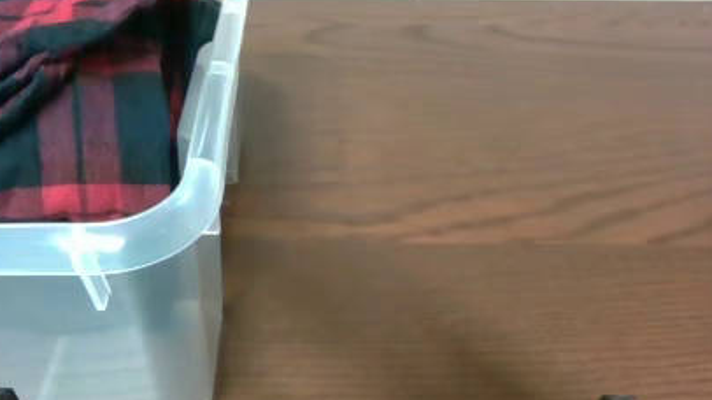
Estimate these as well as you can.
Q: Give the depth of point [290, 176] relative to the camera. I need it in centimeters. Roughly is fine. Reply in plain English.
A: The distance between the lens and point [290, 176] is 36 cm.
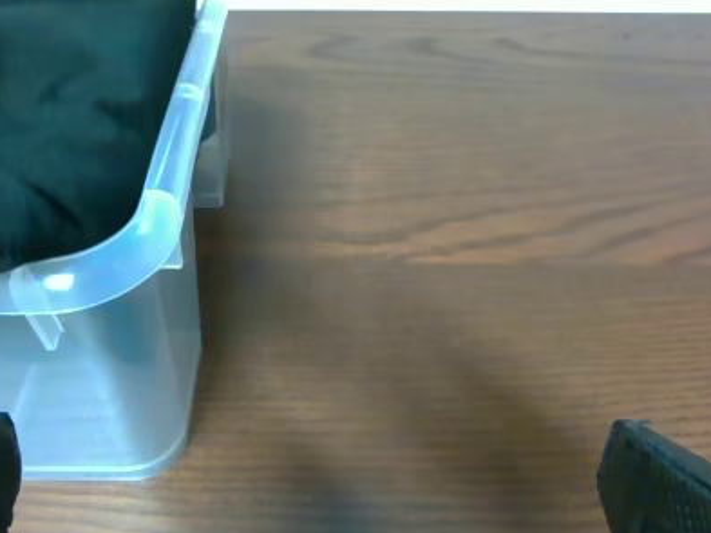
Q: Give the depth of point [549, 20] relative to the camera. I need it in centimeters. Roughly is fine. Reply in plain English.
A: The distance between the lens and point [549, 20] is 55 cm.
